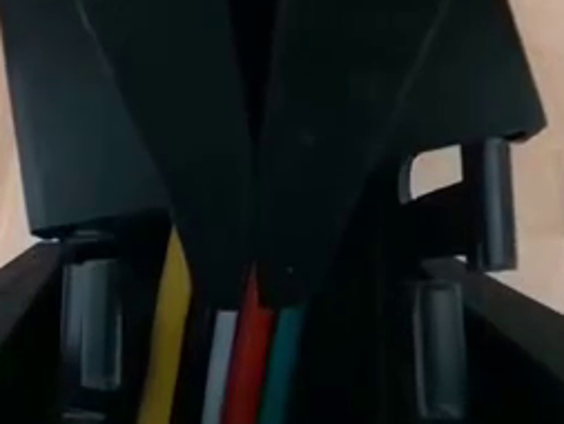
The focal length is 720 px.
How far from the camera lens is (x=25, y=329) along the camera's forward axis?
0.07m

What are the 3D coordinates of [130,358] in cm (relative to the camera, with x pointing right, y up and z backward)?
(-1.8, -1.7, -8.6)

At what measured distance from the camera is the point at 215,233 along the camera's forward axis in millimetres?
78

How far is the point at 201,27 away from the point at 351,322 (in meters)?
0.05

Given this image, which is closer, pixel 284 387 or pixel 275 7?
pixel 275 7

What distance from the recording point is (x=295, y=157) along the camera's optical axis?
0.234ft

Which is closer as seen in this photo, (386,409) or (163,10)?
(163,10)

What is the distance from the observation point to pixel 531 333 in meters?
0.08

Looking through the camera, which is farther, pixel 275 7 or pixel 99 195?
pixel 99 195

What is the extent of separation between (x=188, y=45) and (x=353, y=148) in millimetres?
19

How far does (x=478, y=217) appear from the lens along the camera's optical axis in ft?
0.29

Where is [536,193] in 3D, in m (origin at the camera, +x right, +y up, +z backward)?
(0.039, 0.003, -0.121)

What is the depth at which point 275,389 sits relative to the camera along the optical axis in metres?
0.09

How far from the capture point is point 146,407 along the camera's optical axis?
3.46 inches

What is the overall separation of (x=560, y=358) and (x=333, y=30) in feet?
0.13

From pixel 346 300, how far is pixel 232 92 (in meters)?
0.04

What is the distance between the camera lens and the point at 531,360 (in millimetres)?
76
